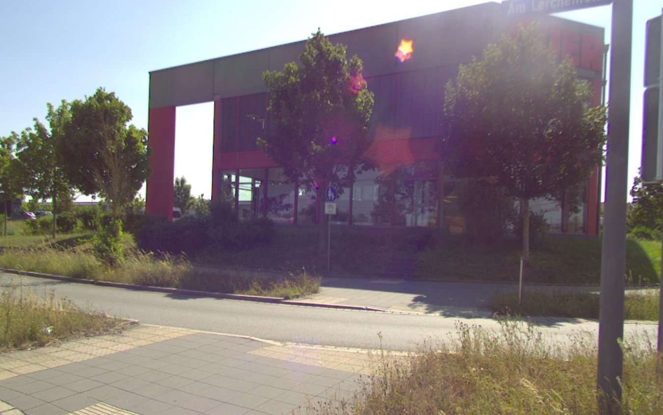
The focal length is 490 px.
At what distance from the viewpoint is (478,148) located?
57.0 feet

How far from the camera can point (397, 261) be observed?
59.4ft

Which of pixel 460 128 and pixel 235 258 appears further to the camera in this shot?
pixel 235 258

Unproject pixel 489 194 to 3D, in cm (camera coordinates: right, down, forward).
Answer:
(650, -51, 2097)

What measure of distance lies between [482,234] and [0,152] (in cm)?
2953

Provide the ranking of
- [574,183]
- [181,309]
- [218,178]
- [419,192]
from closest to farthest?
[181,309]
[574,183]
[419,192]
[218,178]

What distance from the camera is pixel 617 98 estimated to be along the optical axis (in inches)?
137

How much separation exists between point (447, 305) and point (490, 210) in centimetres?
1030

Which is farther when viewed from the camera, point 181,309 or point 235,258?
point 235,258

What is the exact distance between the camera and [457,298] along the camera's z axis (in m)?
12.5

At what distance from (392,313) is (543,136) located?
9500 mm

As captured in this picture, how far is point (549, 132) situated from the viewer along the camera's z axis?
18.6 metres

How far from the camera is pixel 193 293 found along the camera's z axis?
40.3 ft

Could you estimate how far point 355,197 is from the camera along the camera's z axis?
1084 inches

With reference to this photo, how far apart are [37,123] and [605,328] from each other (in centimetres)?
2928

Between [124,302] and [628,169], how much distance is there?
983 cm

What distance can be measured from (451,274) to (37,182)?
2414 cm

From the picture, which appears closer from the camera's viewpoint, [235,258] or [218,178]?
[235,258]

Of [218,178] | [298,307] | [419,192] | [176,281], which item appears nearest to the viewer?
[298,307]

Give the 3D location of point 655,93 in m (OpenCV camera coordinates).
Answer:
(3.06, -1.04, 4.97)

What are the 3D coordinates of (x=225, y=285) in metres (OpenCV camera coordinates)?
(-2.75, 1.96, 12.49)

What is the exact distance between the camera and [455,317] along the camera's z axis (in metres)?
9.91

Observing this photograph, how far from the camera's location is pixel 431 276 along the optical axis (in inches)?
662
